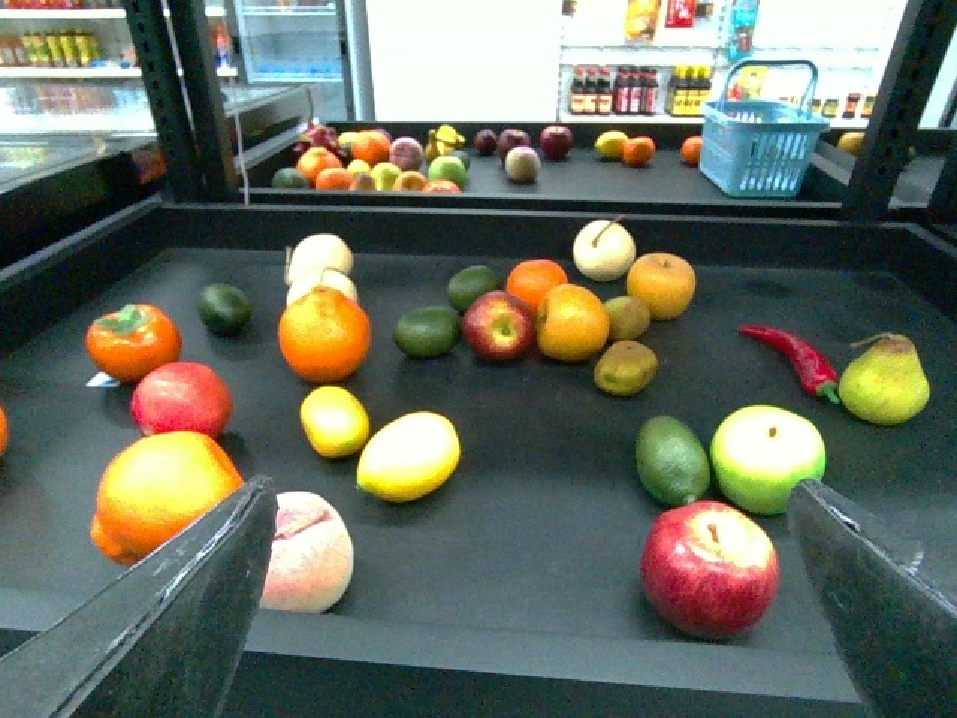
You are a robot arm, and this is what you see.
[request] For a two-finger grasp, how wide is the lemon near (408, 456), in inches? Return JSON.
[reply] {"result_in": 2.7}
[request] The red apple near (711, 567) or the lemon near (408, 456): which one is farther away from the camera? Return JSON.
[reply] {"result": "lemon"}
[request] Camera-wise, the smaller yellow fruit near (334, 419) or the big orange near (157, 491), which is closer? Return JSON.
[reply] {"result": "big orange"}
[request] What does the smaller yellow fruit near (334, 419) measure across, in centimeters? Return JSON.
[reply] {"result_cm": 5.9}
